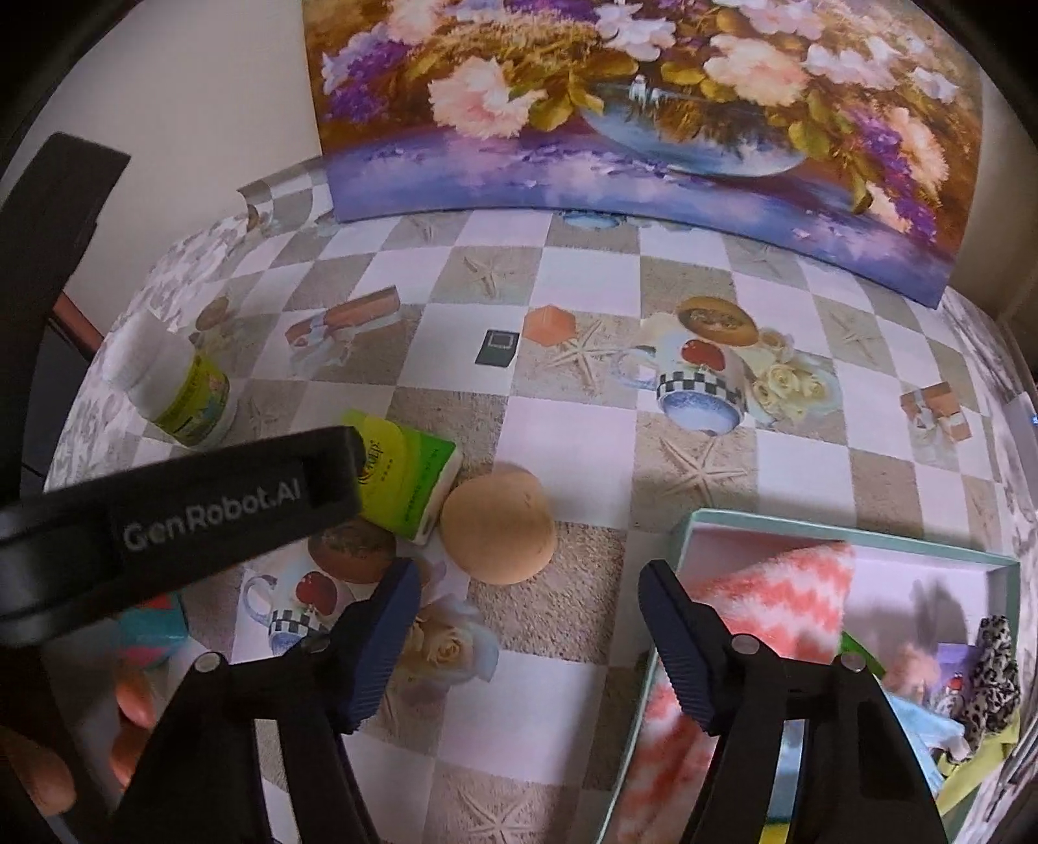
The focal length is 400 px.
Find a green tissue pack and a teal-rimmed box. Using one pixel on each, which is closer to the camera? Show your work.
Green tissue pack: at (409, 481), depth ≈ 16.7 cm
Teal-rimmed box: at (844, 533), depth ≈ 13.4 cm
Depths: 13.4 < 16.7
Answer: teal-rimmed box
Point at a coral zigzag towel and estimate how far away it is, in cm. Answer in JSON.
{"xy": [766, 591], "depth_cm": 11.6}
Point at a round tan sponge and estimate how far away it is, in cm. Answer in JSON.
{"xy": [497, 533], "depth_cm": 16.3}
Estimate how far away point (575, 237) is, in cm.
25.3
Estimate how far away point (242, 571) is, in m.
0.18
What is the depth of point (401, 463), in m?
0.17
